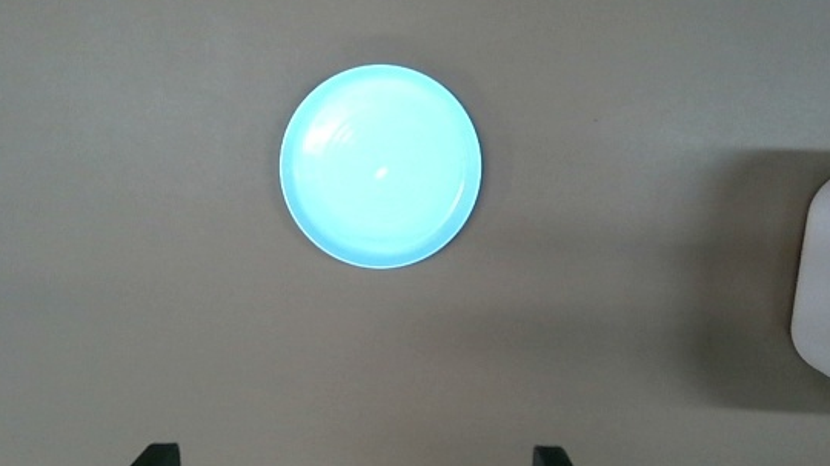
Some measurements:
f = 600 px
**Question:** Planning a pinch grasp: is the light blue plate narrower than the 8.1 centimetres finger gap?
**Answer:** no

